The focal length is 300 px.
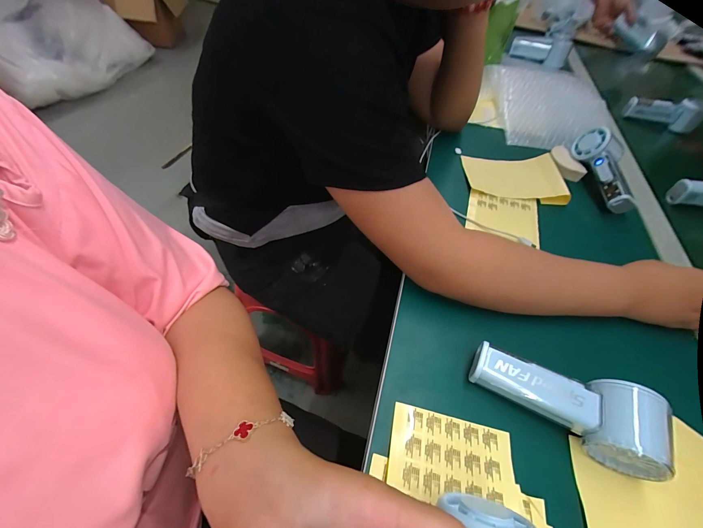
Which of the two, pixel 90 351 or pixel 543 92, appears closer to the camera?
pixel 90 351

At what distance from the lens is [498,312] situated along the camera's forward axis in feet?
1.12

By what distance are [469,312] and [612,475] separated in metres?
0.18

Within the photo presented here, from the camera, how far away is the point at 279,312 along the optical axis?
1.930ft

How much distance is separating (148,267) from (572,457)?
1.278 ft

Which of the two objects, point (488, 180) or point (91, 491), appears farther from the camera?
point (488, 180)

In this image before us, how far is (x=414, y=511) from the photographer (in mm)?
148

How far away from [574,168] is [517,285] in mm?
346

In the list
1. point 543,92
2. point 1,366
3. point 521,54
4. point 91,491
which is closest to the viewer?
point 1,366

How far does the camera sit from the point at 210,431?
0.17m

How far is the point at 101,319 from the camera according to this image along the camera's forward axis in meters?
0.18

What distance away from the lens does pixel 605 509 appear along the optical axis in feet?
0.79

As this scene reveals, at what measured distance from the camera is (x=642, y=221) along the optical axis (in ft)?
1.52

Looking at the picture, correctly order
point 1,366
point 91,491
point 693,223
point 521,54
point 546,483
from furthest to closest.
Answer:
point 521,54 > point 693,223 > point 546,483 > point 91,491 > point 1,366

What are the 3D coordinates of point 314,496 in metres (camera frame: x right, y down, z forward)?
(-0.018, 0.111, 0.142)

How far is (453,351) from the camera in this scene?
0.31m

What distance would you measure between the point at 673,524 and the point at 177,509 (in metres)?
0.42

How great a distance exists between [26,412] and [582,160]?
2.318 ft

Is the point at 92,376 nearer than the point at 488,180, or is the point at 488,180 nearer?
the point at 92,376

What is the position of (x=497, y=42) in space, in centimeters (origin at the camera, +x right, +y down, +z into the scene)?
(34.5, -52.5, 70.6)

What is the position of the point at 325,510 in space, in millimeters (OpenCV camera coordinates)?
(-12, 116, 139)

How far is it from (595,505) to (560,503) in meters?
0.03

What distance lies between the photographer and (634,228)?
0.47m
